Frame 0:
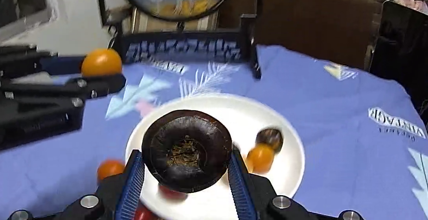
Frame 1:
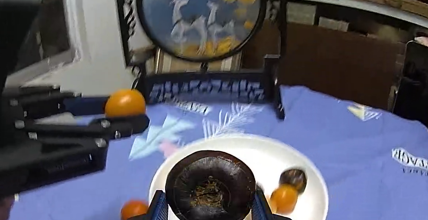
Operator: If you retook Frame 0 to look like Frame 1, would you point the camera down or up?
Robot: up
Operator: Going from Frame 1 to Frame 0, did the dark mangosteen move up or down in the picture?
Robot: up
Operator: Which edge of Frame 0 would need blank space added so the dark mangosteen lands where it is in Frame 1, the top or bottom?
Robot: top
